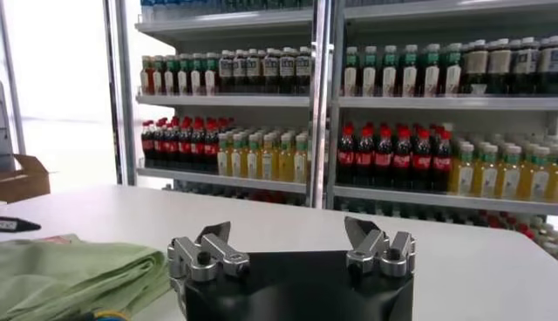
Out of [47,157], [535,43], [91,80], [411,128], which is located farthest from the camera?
[47,157]

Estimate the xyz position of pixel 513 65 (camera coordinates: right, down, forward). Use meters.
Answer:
(0.794, -0.335, 0.982)

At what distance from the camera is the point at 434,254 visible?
0.515m

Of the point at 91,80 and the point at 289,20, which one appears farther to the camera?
the point at 91,80

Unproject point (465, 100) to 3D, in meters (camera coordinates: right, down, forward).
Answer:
(0.638, -0.220, 1.001)

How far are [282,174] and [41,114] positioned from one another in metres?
2.500

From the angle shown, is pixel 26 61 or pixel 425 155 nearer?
pixel 425 155

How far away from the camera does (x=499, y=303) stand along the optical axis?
389 mm

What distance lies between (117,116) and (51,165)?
181.9 cm

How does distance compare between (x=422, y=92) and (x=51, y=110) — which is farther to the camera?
(x=51, y=110)

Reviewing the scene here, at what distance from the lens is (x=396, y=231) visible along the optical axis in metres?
0.602

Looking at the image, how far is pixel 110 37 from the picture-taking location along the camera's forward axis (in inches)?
50.29

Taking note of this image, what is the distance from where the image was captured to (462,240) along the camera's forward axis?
570 mm

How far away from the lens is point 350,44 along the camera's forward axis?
4.426 feet

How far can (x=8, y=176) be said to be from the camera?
7.546 feet

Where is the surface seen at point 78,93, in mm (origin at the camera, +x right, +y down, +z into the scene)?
(-1670, -573, 2345)

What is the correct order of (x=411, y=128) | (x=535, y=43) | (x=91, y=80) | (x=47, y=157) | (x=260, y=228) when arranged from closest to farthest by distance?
(x=260, y=228), (x=535, y=43), (x=411, y=128), (x=91, y=80), (x=47, y=157)

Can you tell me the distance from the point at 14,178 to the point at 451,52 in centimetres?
299.5

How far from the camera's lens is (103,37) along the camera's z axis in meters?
2.163

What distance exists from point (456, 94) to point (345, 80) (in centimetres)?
40.0

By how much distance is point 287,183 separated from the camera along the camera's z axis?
1208 millimetres

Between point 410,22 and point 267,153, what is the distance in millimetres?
777

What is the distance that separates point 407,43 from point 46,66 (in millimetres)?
2769
